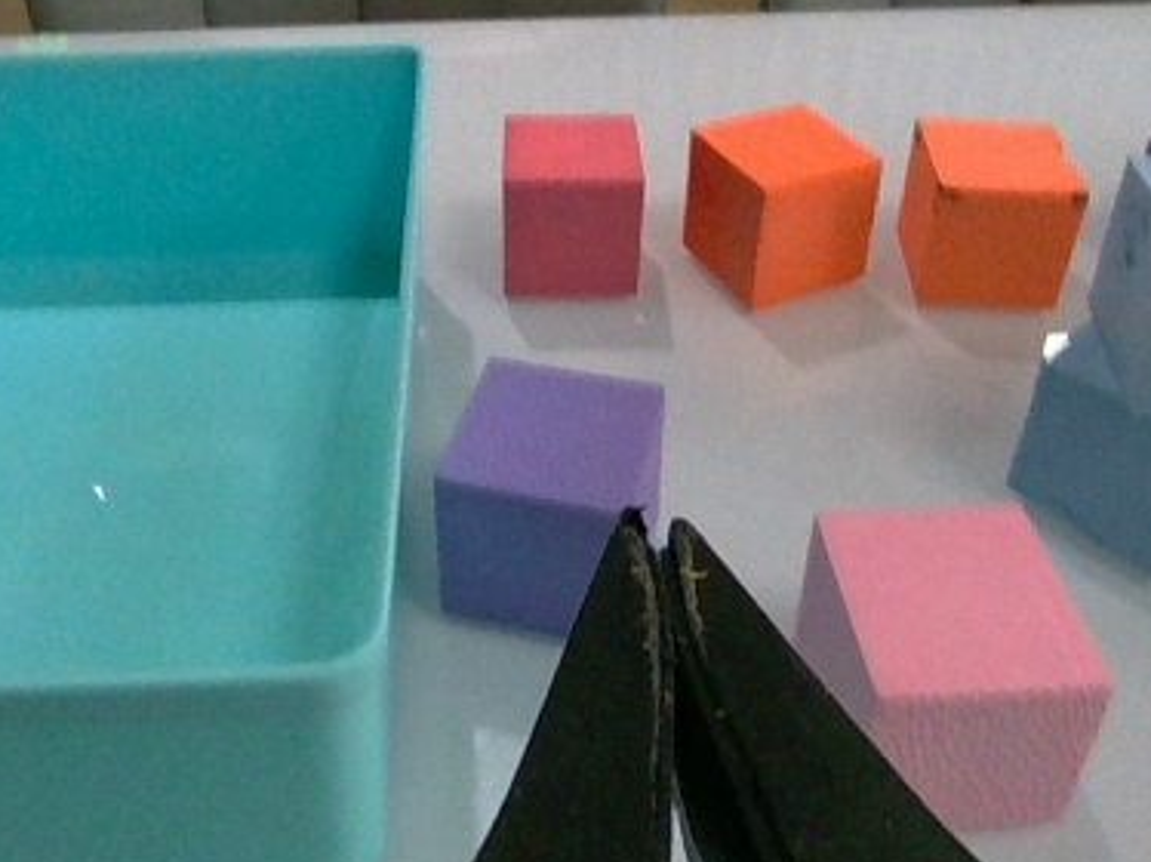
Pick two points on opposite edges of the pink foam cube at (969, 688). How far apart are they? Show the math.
Real size ≈ 9.0 cm
Opposite edges: (872, 508), (1040, 819)
Size in pixels = √((1040 - 872)² + (819 - 508)²) = 353 px
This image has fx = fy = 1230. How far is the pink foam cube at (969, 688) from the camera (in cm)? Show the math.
Distance from the camera = focal length · real size / size in pixels = 1230 · 9.0 / 353 = 31.4 cm
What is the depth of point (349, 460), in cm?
45.4
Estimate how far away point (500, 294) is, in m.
0.54
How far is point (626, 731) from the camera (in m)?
0.07
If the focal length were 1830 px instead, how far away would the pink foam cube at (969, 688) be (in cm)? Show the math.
Distance from the camera = focal length · real size / size in pixels = 1830 · 9.0 / 353 = 46.7 cm
